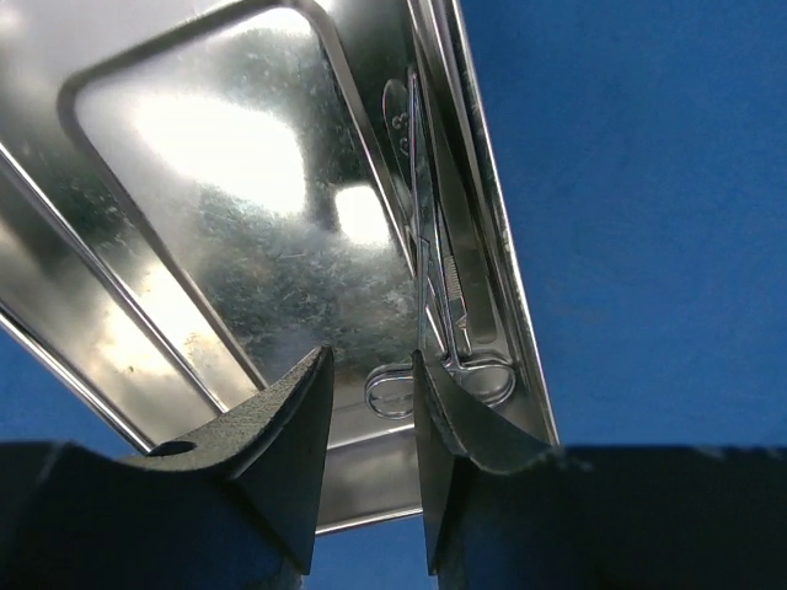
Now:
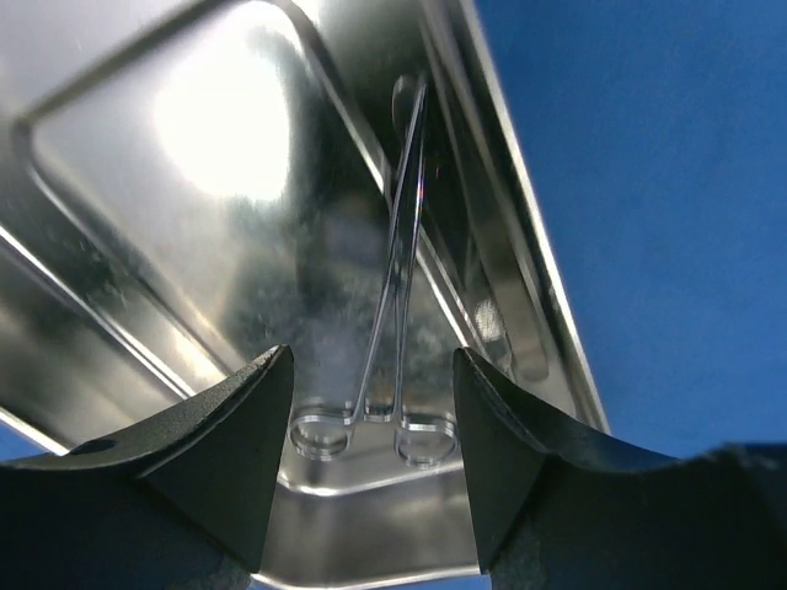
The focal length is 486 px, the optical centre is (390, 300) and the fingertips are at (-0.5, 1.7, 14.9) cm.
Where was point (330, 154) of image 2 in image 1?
[332, 134]
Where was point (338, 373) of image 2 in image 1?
[317, 328]
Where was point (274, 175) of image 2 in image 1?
[285, 152]
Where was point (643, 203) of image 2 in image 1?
[574, 194]
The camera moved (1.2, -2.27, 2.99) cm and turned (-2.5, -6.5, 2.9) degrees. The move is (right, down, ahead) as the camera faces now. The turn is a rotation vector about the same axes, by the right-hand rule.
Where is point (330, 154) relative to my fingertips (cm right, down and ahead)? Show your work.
Same point in image 1: (332, 134)
Lens distortion: small
With the camera's turn undone = (332, 134) rotated by (2.5, 6.5, -2.9) degrees = (378, 113)
Parallax in x = 378 - 330 = 48 px
Pixels from centre = 378 - 390 = -12 px
Depth = (focal length · move right - pixels from centre · move ahead) / parallax = (486 · 1.2 - (-12) · 2.99) / 48 = (583.2 - (-35.88)) / 48 = 619.08 / 48 = 12.9 cm
Right of the camera = (x - centre x) · depth / focal length = (330 - 390) · 12.9 / 486 = -1.6 cm
Down from the camera = (y - centre y) · depth / focal length = (154 - 300) · 12.9 / 486 = -3.9 cm
Offset = (right, down, depth) - fingertips = (-1.6, -3.9, 12.9) - (-0.5, 1.7, 14.9) = (-1.1, -5.6, -2.0) cm
Between the fingers? no
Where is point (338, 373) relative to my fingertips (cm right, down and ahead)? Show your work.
Same point in image 1: (317, 328)
Lens distortion: small
With the camera's turn undone = (317, 328) rotated by (2.5, 6.5, -2.9) degrees = (374, 309)
Parallax in y = 309 - 373 = -64 px
Pixels from centre = 309 - 300 = 9 px
Depth = (focal length · move down - pixels from centre · move ahead) / parallax = (486 · (-2.27) - 9 · 2.99) / (-64) = (-1103.22 - 26.91) / (-64) = -1130.13 / (-64) = 17.7 cm
Right of the camera = (x - centre x) · depth / focal length = (338 - 390) · 17.7 / 486 = -1.9 cm
Down from the camera = (y - centre y) · depth / focal length = (373 - 300) · 17.7 / 486 = 2.7 cm
Offset = (right, down, depth) - fingertips = (-1.9, 2.7, 17.7) - (-0.5, 1.7, 14.9) = (-1.4, 1.0, 2.8) cm
Between the fingers? no
